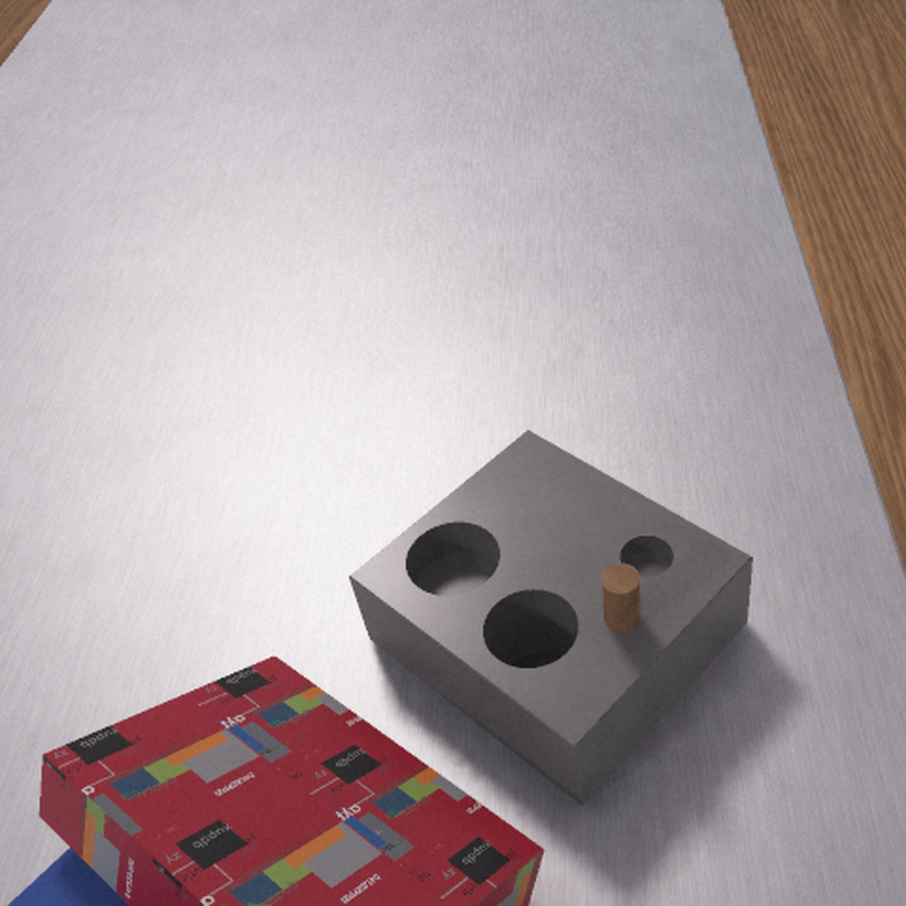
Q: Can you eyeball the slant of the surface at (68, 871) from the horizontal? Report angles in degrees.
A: approximately 0°
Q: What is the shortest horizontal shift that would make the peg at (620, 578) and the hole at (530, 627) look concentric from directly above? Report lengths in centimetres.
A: approximately 3.1 cm
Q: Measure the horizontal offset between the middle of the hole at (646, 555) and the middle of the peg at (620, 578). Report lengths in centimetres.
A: approximately 2.8 cm
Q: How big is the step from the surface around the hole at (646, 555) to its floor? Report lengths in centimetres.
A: approximately 0.9 cm
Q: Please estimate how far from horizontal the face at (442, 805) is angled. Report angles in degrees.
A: approximately 29°
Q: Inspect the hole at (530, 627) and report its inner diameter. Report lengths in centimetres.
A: approximately 3.2 cm
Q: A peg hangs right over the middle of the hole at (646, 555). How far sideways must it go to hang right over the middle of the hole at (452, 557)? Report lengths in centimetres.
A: approximately 6.9 cm
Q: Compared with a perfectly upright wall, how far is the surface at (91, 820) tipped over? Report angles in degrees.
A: approximately 29°
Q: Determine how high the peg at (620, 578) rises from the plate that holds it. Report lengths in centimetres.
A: approximately 2.1 cm
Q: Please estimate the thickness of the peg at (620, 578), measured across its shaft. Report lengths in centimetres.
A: approximately 1.2 cm
